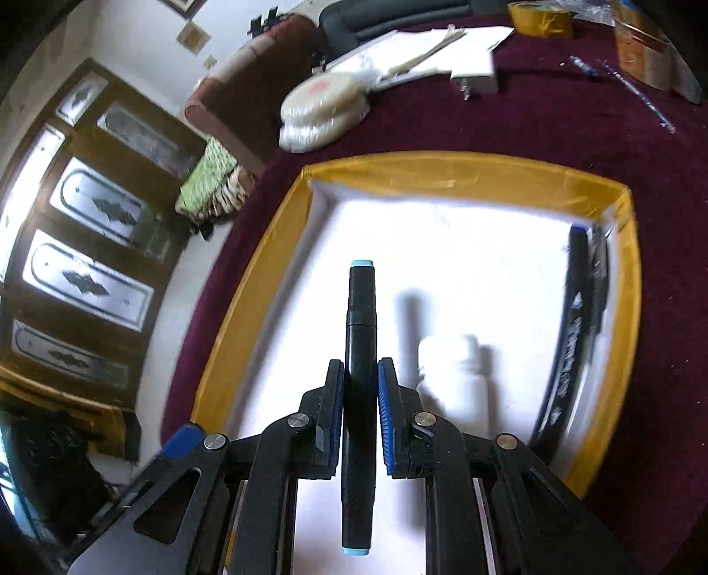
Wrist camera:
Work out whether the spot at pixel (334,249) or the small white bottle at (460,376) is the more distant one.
The spot at pixel (334,249).

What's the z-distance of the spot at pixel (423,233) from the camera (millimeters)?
169 millimeters.

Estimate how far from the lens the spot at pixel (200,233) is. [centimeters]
224.2 centimeters.

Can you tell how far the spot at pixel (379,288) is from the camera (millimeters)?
172 millimeters.

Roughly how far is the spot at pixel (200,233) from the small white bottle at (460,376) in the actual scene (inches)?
106.7 inches.

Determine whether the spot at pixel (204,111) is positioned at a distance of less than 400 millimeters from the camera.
No.

